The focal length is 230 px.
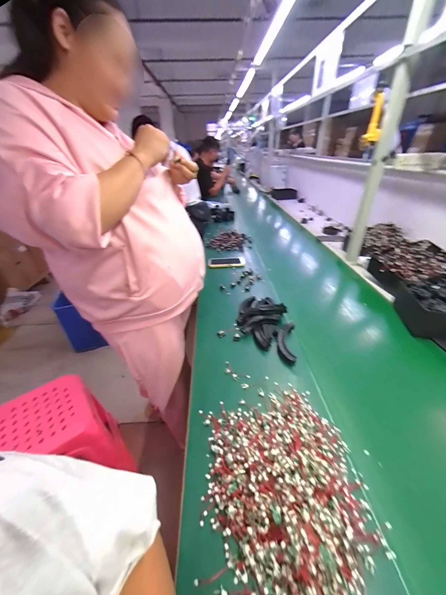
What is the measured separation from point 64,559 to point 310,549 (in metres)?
0.290

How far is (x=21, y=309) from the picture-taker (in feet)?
7.113

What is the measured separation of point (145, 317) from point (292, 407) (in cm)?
43.3

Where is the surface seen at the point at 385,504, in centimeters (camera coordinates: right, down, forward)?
(47.6, 60.5, 67.2)

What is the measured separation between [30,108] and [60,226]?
0.240 meters

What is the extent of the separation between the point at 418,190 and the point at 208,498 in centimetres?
147.1

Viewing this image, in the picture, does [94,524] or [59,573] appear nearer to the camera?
[59,573]

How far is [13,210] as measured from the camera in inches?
17.68

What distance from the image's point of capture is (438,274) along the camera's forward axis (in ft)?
2.604

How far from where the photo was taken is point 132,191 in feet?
1.745

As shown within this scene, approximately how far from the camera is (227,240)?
1.345 m

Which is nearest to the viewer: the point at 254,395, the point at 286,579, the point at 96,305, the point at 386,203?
the point at 286,579

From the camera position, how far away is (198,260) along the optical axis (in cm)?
69.4

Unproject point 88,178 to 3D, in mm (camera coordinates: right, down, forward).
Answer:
(-254, -223, 432)

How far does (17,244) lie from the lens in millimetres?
2080

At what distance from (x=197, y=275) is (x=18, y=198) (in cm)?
42.9

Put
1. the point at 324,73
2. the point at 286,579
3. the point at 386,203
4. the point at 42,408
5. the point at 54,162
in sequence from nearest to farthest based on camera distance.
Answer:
the point at 286,579
the point at 54,162
the point at 42,408
the point at 386,203
the point at 324,73

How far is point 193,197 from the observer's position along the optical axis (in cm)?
166.8

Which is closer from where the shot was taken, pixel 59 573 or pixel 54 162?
pixel 59 573

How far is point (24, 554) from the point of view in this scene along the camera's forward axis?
0.156 metres

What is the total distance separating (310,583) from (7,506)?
36.8 centimetres

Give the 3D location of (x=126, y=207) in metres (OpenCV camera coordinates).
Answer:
(-0.227, -0.213, 0.541)

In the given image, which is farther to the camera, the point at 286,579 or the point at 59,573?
the point at 286,579
